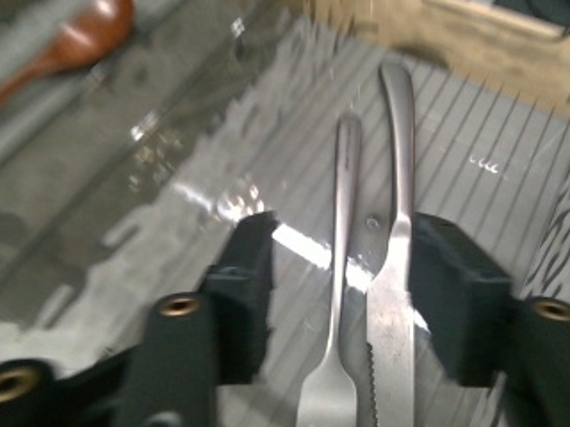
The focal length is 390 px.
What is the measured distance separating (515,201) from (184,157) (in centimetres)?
17.5

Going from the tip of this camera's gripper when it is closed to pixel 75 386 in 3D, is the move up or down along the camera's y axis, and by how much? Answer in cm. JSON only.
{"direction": "down", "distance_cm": 2.1}

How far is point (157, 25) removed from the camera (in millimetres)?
270

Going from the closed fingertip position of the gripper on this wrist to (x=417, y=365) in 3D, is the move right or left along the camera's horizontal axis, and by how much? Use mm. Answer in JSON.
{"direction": "right", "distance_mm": 42}

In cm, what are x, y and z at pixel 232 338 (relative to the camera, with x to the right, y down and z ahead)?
(-1.0, 2.4, 7.5)

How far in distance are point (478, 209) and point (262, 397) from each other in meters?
0.134

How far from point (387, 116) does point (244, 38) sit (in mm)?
110

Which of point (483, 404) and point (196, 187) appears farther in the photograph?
point (196, 187)

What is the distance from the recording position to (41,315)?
0.186m

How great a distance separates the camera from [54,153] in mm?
229

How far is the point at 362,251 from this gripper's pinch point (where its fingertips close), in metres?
0.077

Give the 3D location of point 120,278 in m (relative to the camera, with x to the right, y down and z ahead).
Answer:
(-0.079, 0.031, 0.191)

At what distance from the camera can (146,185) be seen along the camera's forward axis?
21.1cm

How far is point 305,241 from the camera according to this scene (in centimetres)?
19.0

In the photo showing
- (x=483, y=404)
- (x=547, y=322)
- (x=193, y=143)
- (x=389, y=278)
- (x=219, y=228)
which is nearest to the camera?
(x=547, y=322)

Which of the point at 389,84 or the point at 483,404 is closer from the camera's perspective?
the point at 483,404

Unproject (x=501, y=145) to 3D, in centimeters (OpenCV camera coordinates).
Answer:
(11.7, -3.7, 20.3)

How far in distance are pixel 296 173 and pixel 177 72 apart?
10.9 cm

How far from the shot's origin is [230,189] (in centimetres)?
20.7

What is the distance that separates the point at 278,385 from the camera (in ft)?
0.534

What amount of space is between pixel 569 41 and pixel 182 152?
8.35 inches

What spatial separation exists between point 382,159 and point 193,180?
10.2 centimetres

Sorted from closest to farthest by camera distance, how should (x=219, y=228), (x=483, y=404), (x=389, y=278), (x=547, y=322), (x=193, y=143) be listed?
(x=547, y=322), (x=483, y=404), (x=389, y=278), (x=219, y=228), (x=193, y=143)

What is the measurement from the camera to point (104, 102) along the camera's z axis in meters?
0.243

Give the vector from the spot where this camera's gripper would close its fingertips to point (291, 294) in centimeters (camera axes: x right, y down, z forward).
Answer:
(-1.1, 3.1, 6.7)

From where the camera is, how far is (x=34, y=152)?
231mm

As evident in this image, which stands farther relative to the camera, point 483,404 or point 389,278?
point 389,278
